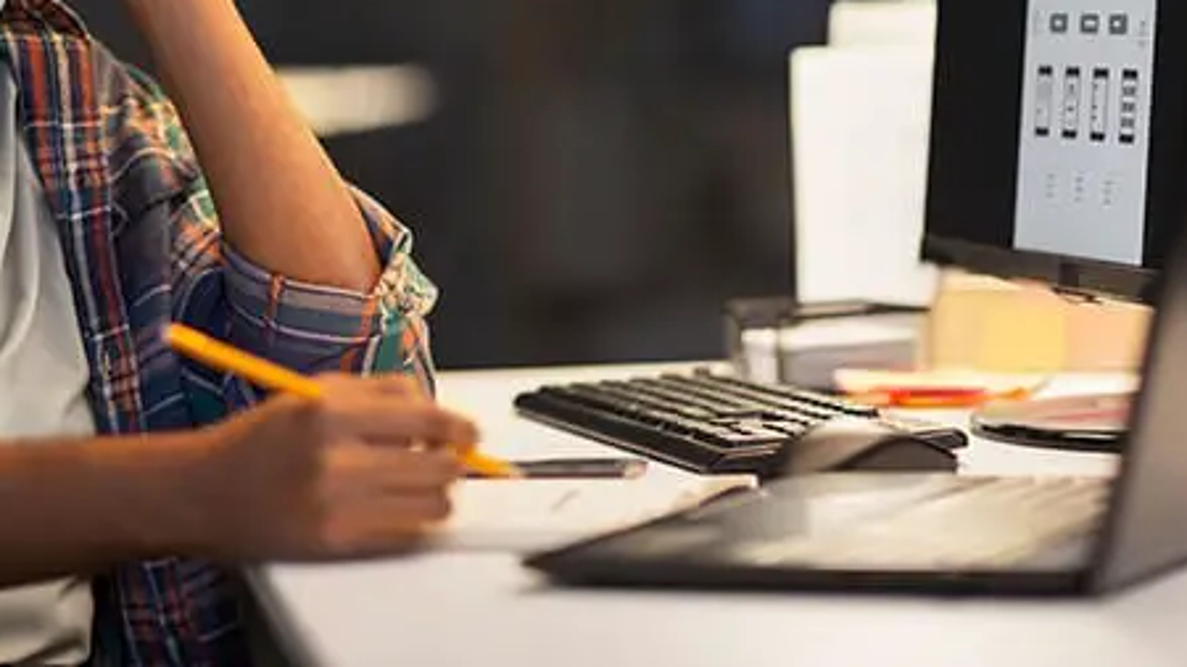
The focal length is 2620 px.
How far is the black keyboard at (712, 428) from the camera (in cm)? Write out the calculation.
Endpoints: (515, 400), (966, 442)
Physical size ≈ 28.3 cm
Size in the image = sqrt((966 - 515)^2 + (442 - 400)^2) = 453 px
Distance = focal length * physical size / size in the image = 2620 * 28.3 / 453 = 163.7 cm
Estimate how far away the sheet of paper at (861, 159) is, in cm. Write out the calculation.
Endpoints: (860, 46), (864, 302)
Physical size ≈ 20.2 cm
Size in the image = sqrt((864 - 860)^2 + (302 - 46)^2) = 256 px
Distance = focal length * physical size / size in the image = 2620 * 20.2 / 256 = 206.7 cm
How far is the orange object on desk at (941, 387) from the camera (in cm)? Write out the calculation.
Endpoints: (837, 389), (1036, 390)
Physical size ≈ 13.6 cm
Size in the image = sqrt((1036 - 837)^2 + (390 - 389)^2) = 199 px
Distance = focal length * physical size / size in the image = 2620 * 13.6 / 199 = 179.1 cm
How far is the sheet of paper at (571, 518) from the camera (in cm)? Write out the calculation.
Endpoints: (453, 500), (749, 483)
Physical size ≈ 15.3 cm
Size in the image = sqrt((749 - 453)^2 + (500 - 483)^2) = 296 px
Distance = focal length * physical size / size in the image = 2620 * 15.3 / 296 = 135.4 cm
